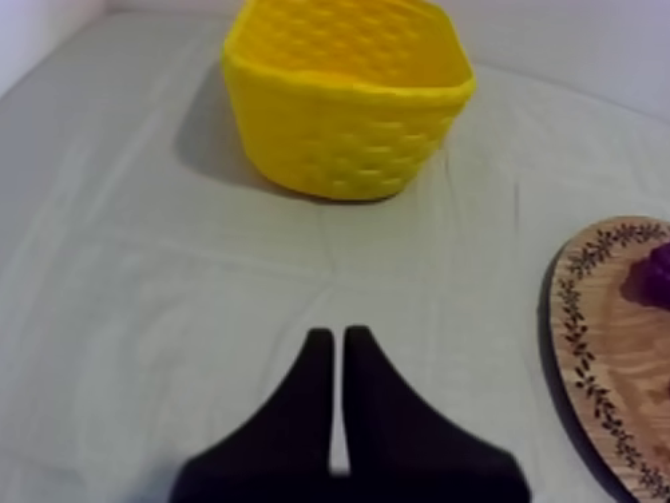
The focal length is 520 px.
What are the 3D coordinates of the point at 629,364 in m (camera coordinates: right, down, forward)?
(0.225, 0.086, 0.342)

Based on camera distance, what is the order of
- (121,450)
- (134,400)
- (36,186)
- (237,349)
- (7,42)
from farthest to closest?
1. (7,42)
2. (36,186)
3. (237,349)
4. (134,400)
5. (121,450)

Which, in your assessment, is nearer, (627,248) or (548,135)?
(627,248)

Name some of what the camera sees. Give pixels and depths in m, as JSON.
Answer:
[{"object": "basket", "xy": [344, 135], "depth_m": 0.359}]

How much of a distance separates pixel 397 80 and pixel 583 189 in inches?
8.97

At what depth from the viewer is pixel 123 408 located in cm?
28.1

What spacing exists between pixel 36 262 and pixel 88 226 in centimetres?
5.2

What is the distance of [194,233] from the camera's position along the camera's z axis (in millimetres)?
387

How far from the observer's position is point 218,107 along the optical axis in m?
0.506

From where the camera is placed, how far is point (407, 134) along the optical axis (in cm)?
36.7

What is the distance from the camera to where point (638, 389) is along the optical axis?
326 mm

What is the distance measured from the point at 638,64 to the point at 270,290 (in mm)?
607

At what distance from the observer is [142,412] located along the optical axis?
281 millimetres

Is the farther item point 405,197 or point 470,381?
point 405,197

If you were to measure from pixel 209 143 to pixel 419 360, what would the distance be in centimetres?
27.6

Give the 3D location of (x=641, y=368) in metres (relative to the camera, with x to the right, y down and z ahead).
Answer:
(0.236, 0.090, 0.340)

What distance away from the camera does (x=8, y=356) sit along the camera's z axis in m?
0.288

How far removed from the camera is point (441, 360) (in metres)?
0.335
